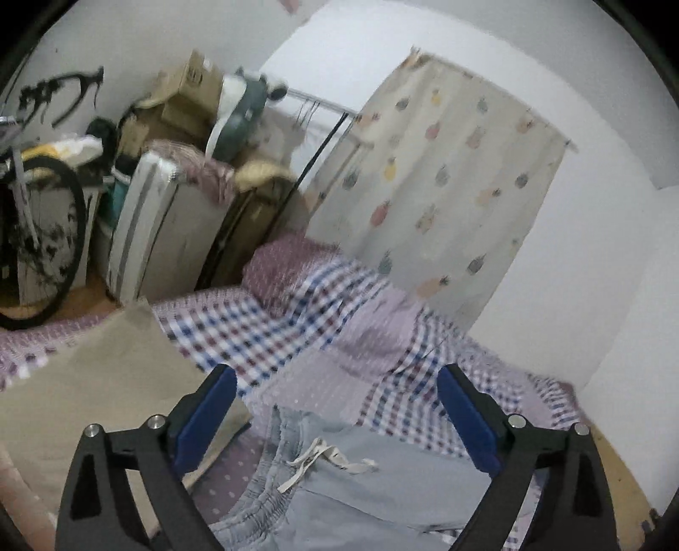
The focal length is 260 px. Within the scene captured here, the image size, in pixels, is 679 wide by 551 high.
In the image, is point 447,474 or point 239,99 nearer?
point 447,474

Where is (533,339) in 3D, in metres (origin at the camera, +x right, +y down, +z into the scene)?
(1.112, 0.256, 1.151)

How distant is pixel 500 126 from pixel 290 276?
1.399 m

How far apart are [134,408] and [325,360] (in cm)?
59.0

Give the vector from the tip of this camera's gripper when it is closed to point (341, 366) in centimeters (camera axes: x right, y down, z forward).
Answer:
(2.2, 19.3, 67.4)

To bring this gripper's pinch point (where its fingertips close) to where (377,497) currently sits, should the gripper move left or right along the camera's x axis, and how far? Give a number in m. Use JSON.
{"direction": "right", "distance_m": 0.087}

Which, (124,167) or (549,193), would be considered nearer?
(124,167)

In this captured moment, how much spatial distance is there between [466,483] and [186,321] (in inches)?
33.94

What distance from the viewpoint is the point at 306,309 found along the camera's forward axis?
0.873m

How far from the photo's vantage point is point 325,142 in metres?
1.222

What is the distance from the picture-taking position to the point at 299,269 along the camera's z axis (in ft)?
3.006

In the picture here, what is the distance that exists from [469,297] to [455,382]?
1.312 m

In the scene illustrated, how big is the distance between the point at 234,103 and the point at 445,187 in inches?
44.01

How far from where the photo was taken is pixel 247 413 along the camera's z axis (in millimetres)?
360

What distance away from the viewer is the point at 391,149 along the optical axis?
4.028ft

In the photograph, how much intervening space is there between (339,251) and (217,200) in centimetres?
61.8

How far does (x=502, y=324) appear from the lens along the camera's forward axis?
47.19 inches

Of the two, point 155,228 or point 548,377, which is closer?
point 155,228

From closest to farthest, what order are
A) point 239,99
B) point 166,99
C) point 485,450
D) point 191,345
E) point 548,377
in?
point 485,450, point 191,345, point 166,99, point 239,99, point 548,377

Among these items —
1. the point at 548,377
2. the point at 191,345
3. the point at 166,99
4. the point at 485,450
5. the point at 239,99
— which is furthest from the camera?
the point at 548,377

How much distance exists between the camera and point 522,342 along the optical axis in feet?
3.848

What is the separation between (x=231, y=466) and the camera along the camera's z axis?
0.324 meters

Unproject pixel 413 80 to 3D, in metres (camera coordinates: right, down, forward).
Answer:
(0.459, -1.243, 1.116)

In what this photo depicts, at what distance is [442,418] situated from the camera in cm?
82.6

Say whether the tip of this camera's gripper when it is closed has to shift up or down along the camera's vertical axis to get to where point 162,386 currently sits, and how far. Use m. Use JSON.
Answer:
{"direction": "down", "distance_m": 0.095}

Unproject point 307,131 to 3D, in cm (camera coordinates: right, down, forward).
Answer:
(-15.2, -89.9, 126.3)

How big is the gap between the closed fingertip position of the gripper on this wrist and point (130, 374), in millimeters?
323
